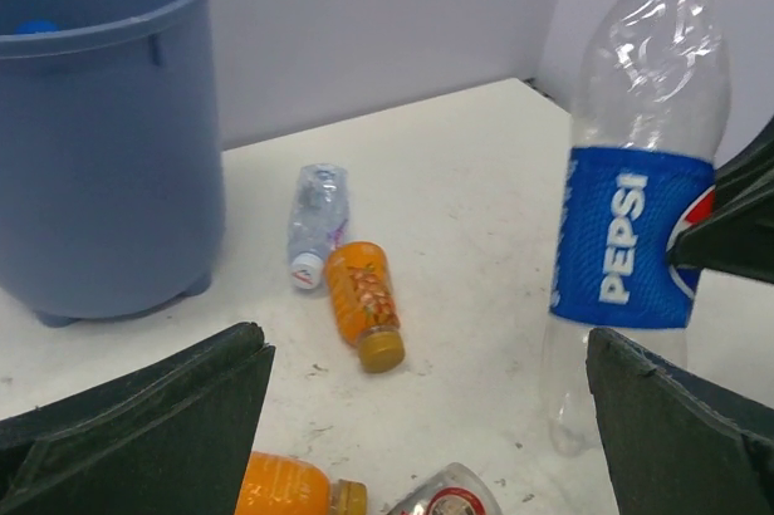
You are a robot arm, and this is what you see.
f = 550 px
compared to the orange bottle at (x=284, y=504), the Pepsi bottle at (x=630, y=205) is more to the right in this shot.
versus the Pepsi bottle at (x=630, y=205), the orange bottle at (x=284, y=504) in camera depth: farther
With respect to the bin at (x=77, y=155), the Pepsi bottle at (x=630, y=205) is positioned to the right in the frame.
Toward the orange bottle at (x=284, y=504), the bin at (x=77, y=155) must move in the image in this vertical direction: down.
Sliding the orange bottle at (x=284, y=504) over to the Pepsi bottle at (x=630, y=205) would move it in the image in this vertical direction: up.
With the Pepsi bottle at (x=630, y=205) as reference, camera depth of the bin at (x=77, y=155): farther.
